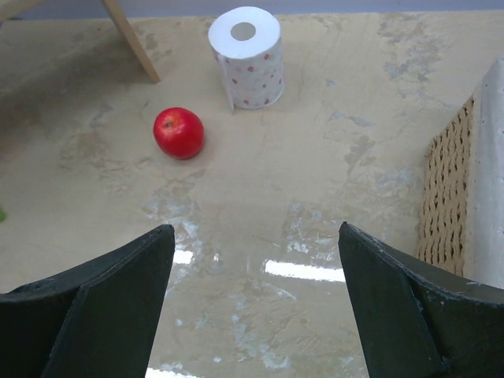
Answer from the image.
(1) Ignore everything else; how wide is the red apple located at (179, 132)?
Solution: 7.3 centimetres
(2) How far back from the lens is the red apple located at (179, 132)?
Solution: 45.5 centimetres
